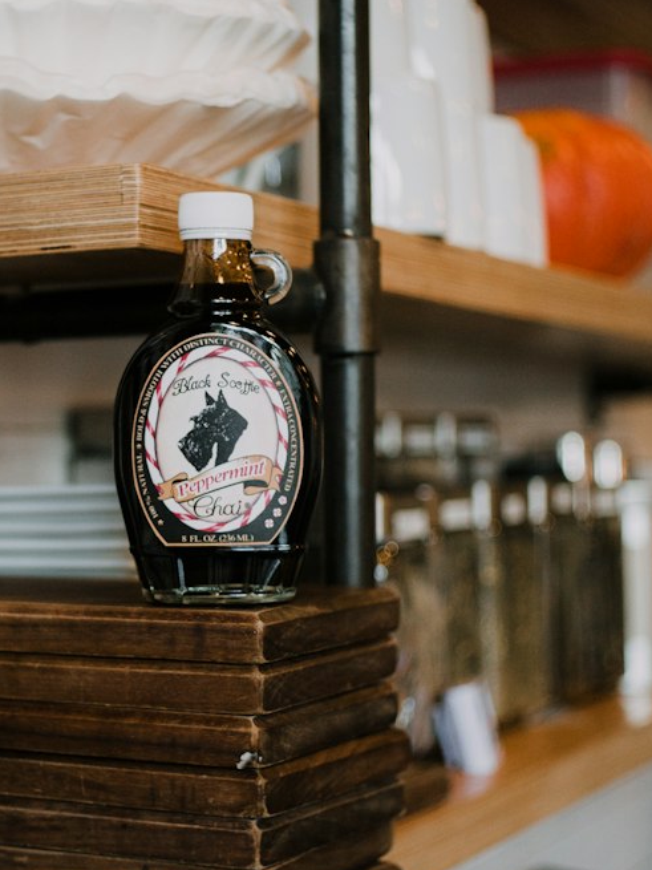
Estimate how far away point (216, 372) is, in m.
0.85
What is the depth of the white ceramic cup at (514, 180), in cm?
136.7
